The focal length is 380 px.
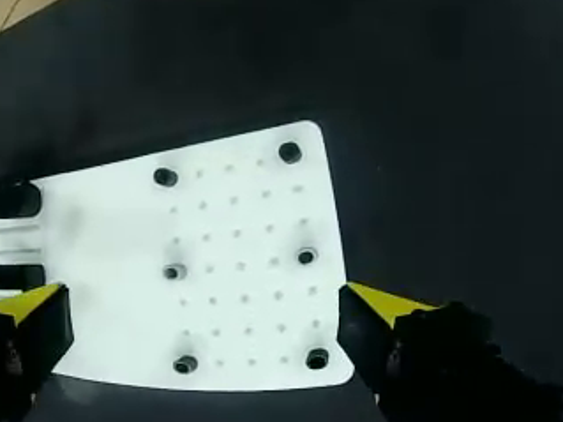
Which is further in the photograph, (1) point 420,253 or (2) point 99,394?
(2) point 99,394

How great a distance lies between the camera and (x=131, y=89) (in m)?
0.253

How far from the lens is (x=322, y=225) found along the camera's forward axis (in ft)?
0.709

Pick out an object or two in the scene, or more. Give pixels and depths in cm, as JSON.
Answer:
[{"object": "board", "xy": [226, 297], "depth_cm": 22.0}]

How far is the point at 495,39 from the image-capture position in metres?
0.210

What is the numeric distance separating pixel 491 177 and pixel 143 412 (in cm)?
27.7

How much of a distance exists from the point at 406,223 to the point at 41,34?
1.182 feet

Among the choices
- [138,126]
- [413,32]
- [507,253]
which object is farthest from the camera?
[138,126]

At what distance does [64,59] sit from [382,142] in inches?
10.71

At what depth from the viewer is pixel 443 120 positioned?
0.700 ft

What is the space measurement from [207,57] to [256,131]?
71mm

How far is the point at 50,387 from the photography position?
24.2 centimetres

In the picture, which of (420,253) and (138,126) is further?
(138,126)

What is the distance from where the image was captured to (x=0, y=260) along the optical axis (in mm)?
252

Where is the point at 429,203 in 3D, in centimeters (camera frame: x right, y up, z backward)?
(8.9, 0.2, -21.1)

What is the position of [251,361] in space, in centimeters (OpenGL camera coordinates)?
(-1.5, -9.2, -21.5)

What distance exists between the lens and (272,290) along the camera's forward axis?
0.712ft

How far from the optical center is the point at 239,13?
0.798 ft
